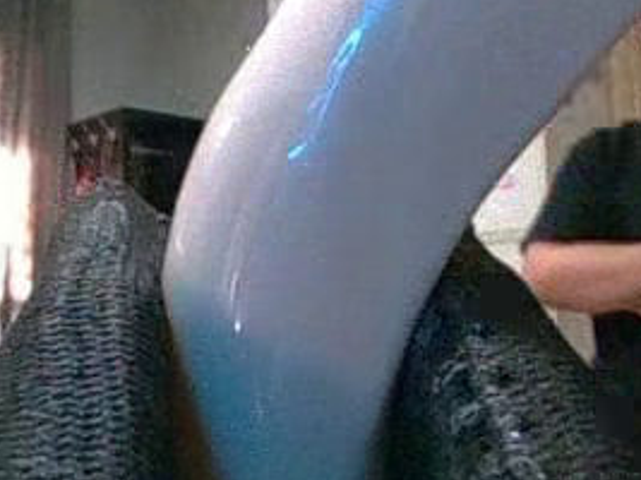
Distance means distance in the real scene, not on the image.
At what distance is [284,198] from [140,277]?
0.050ft

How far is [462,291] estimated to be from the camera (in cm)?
7.8

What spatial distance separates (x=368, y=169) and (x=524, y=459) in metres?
0.02

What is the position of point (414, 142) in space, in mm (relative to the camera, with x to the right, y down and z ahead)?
(7, -7, 73)

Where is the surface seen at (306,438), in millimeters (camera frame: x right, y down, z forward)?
(-1, 15, 74)

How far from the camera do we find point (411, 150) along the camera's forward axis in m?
0.07

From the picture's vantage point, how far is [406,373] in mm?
75

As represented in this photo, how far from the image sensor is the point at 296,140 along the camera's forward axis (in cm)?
7.3

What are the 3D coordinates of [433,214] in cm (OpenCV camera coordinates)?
(0.8, -0.2, 7.4)

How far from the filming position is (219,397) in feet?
0.24

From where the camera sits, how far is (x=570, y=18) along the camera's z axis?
2.98 inches

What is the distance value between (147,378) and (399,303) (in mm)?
20

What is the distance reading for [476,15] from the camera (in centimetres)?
7.3

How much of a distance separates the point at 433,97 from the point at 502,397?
22 millimetres

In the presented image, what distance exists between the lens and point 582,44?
0.08 meters

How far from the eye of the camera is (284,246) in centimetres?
7.3

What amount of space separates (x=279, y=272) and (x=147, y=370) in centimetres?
1.2
